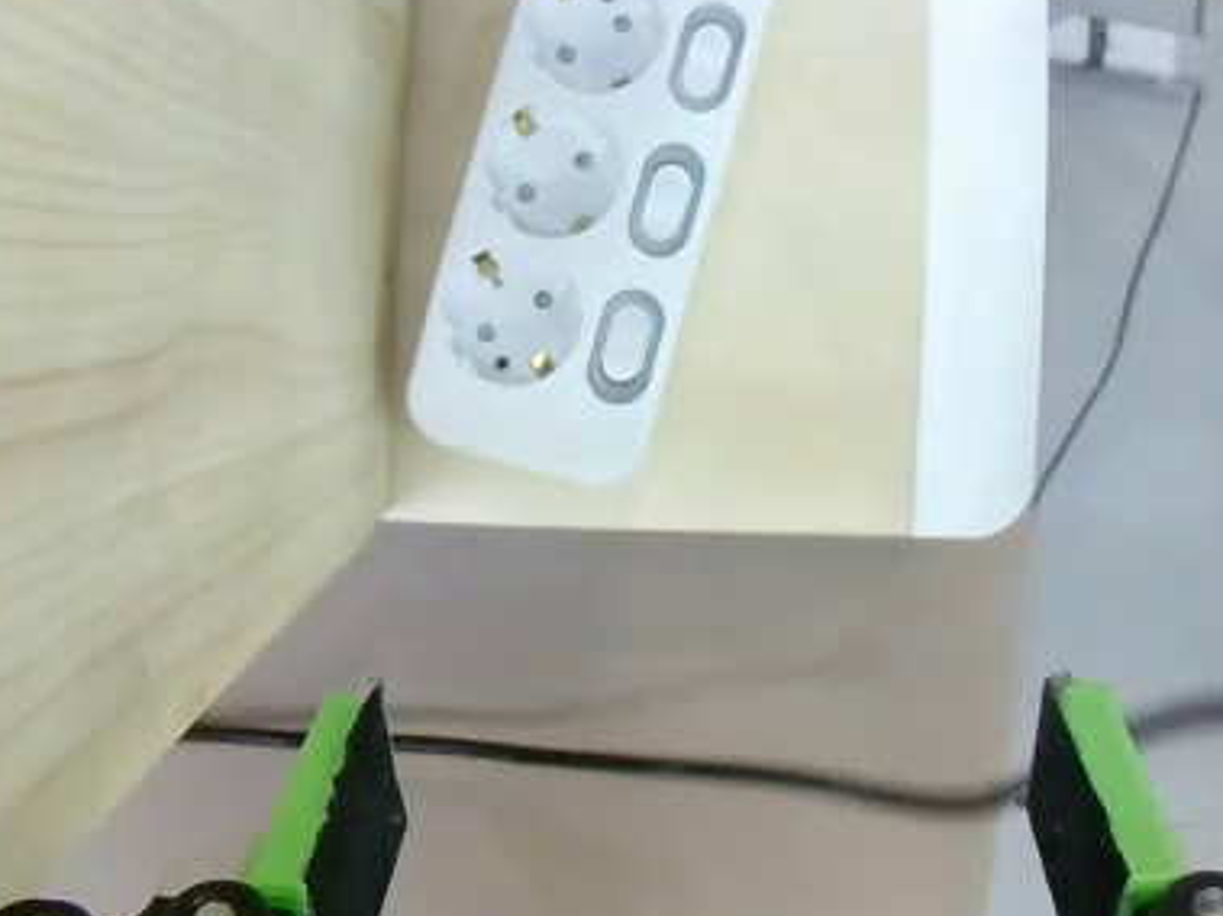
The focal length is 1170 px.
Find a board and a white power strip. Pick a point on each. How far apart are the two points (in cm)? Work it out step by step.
Board: at (830, 208), depth ~ 36.1 cm
White power strip: at (585, 179), depth ~ 31.6 cm
Difference in the image plane ~ 7.3 cm
Depth difference = 36.1 - 31.6 = 4.5 cm
Distance = sqrt(difference in the image plane**2 + depth difference**2) = sqrt(7.3**2 + 4.5**2) = 8.6 cm
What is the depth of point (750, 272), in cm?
36.0
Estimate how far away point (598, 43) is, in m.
0.316
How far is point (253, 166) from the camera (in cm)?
20.4
